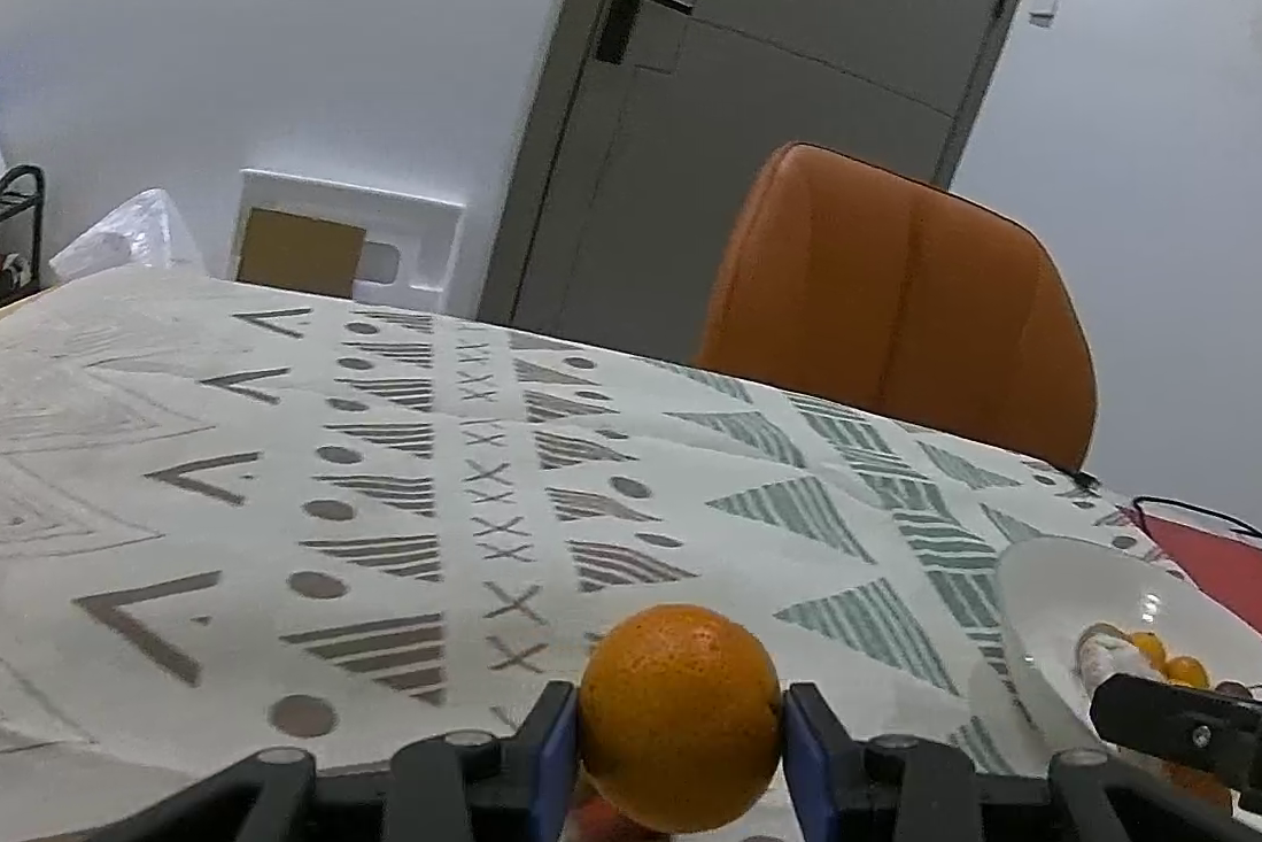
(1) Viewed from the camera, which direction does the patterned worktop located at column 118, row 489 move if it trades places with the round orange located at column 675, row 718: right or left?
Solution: Right
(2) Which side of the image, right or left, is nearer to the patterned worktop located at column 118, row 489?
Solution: Left
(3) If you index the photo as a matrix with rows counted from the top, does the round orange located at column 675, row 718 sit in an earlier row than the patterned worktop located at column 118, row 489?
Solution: No
